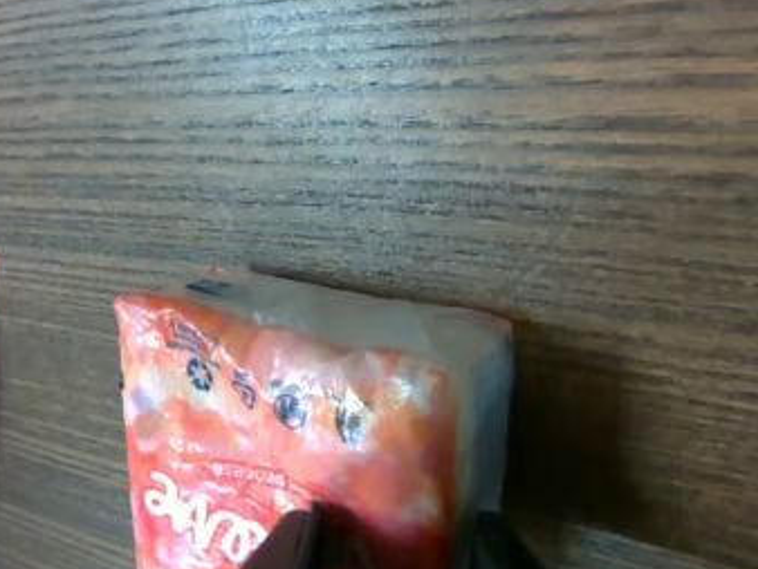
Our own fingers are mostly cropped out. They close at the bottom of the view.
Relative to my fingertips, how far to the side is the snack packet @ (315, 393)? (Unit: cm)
left: 0.9 cm
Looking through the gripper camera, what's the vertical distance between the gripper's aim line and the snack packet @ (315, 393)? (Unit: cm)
up: 2.2 cm
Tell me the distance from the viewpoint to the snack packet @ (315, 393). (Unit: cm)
8.8 cm
